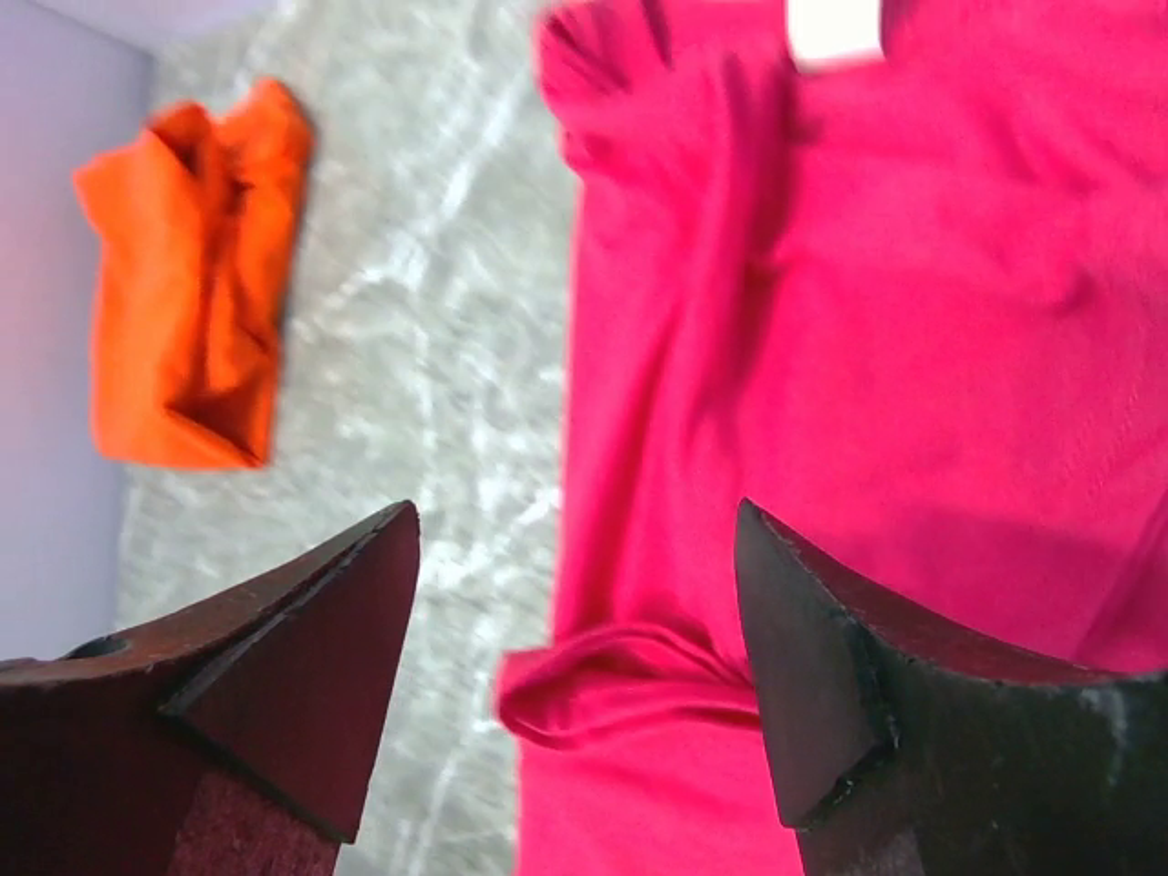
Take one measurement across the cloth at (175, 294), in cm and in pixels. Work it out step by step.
Real size ~ 20.3 cm
Edge pixels: (152, 462), (201, 108)
Size in pixels = sqrt((201 - 152)**2 + (462 - 108)**2) = 357 px
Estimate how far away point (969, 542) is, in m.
0.185
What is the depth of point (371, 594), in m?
0.118
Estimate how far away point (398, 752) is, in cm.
33.6
